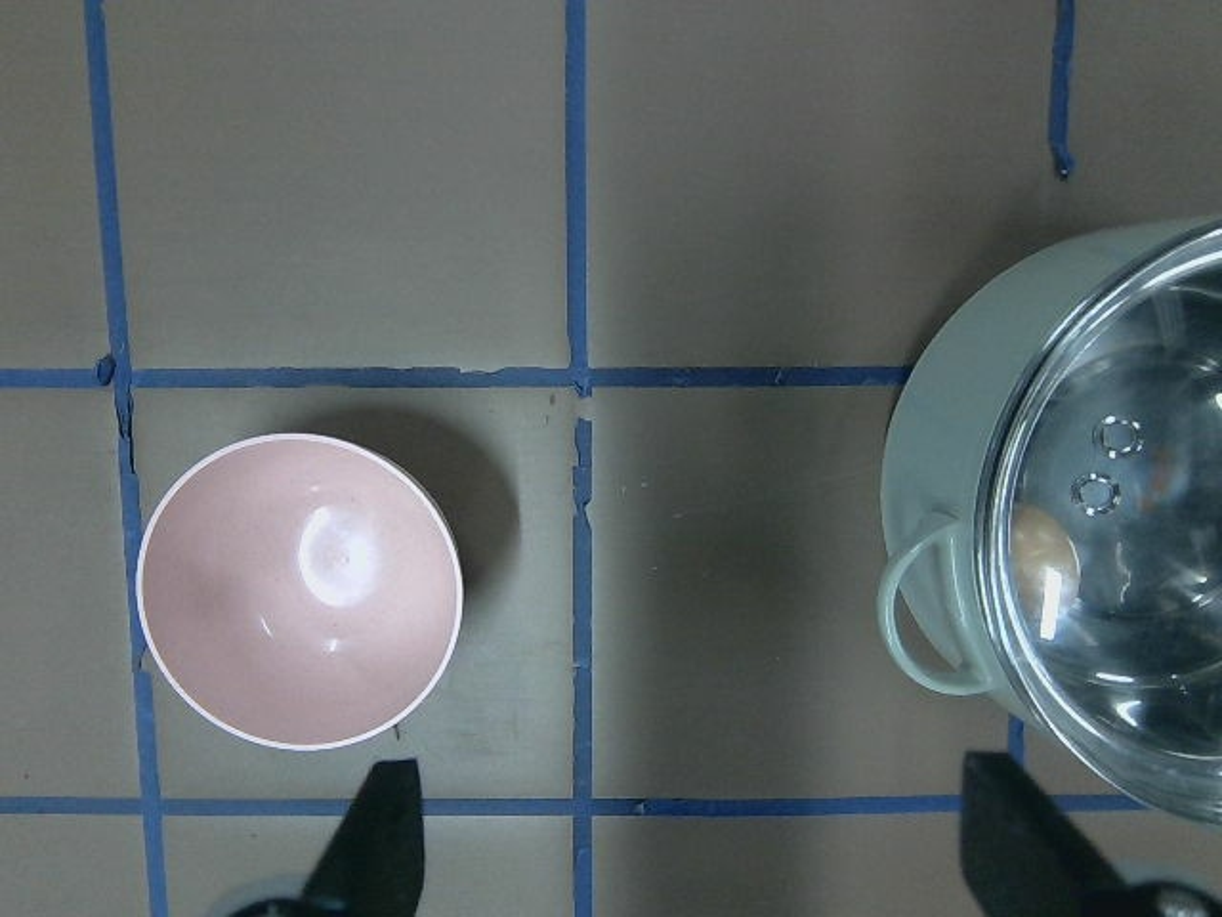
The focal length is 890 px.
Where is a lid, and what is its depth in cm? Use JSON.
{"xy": [1100, 507], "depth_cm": 43.5}
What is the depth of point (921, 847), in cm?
49.6
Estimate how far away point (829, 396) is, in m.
0.463
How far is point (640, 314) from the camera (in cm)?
45.7
